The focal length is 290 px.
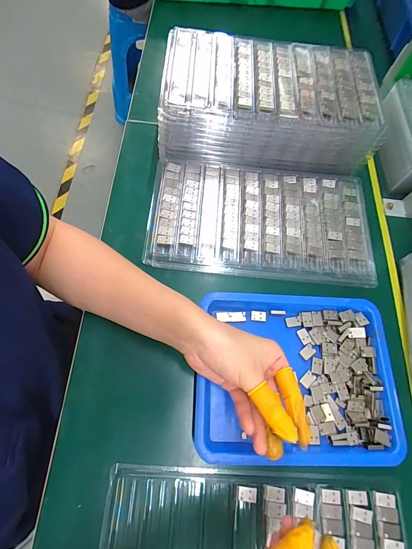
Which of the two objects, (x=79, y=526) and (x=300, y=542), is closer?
(x=300, y=542)

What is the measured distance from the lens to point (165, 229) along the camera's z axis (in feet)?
1.243

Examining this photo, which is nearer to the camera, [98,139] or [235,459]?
[235,459]

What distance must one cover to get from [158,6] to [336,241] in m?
0.617

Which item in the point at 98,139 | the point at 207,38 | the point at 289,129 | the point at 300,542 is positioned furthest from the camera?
the point at 98,139

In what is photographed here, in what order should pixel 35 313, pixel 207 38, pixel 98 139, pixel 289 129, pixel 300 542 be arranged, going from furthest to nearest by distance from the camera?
pixel 98 139, pixel 207 38, pixel 289 129, pixel 35 313, pixel 300 542

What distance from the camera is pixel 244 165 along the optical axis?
1.394 ft

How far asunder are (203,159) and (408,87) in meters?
0.333

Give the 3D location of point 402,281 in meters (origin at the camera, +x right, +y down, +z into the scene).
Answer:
(0.264, 0.009, 0.392)

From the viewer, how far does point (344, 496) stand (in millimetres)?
294

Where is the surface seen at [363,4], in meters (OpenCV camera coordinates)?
(0.322, -0.554, 0.599)

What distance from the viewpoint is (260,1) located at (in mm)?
596

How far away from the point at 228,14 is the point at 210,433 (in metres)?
0.776

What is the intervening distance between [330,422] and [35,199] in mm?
380

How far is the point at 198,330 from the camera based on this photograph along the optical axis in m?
0.266

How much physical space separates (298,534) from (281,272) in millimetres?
253

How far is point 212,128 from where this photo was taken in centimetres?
37.5

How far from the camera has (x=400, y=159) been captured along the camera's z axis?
1.703ft

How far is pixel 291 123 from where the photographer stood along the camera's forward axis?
1.212ft

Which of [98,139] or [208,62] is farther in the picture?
[98,139]

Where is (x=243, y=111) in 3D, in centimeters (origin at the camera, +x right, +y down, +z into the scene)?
(4.8, -20.6, 36.9)

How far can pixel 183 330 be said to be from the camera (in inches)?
10.66

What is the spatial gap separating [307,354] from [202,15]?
2.372ft
